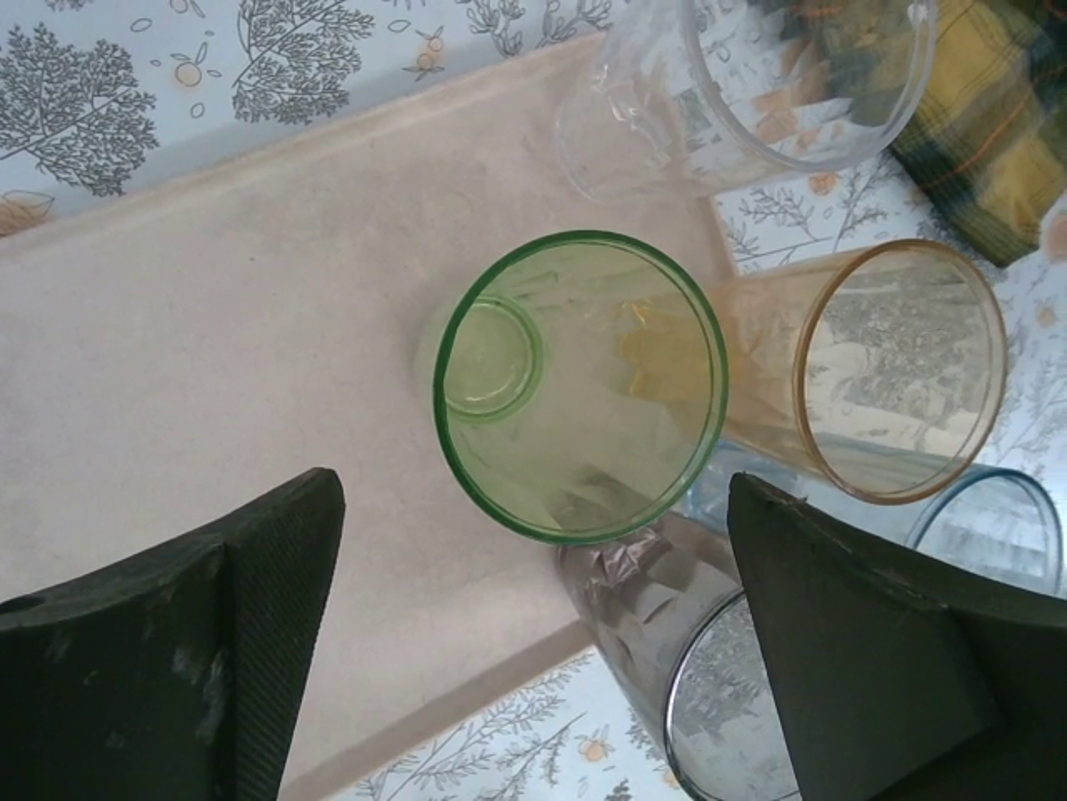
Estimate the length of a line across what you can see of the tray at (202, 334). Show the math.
Real span ≈ 27.4 cm
Opposite edges: (267, 152), (464, 712)
Apparent span = √((464 - 267)² + (712 - 152)²) = 594 px
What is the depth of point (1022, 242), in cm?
36.2
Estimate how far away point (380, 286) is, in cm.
28.7
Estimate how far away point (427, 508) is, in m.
0.306
